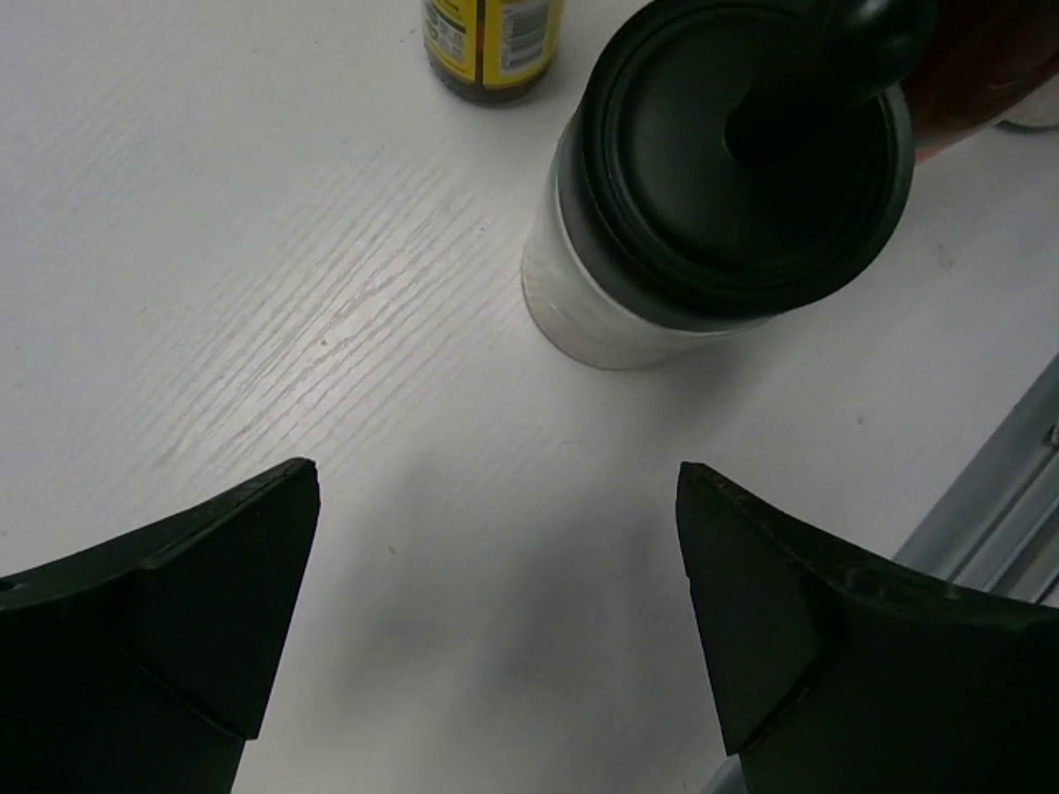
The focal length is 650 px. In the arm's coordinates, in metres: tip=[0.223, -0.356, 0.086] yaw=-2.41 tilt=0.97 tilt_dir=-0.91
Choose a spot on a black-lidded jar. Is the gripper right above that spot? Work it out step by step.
Black-lidded jar: pixel (728, 182)
Going straight down, the gripper lands at: (480, 471)
Offset right in the image ≈ 0.037 m
Offset up in the image ≈ 0.052 m
Image right, in the arm's axes = (cos(yaw), sin(yaw)) = (cos(-2.41), sin(-2.41)) = (-0.744, -0.668)
Image up, in the arm's axes = (-sin(yaw), cos(yaw)) = (0.668, -0.744)
Move = offset right × image right + offset up × image up = 0.037 × (-0.744, -0.668) + 0.052 × (0.668, -0.744) = (0.007, -0.063) m
Target = tip + move = (0.223, -0.356) + (0.007, -0.063) = (0.230, -0.419) m
Length of the move = √(0.007² + (-0.063)²) = 0.063 m
Lined up (within 0.02 m)? 0.063 ≥ 0.02, so no
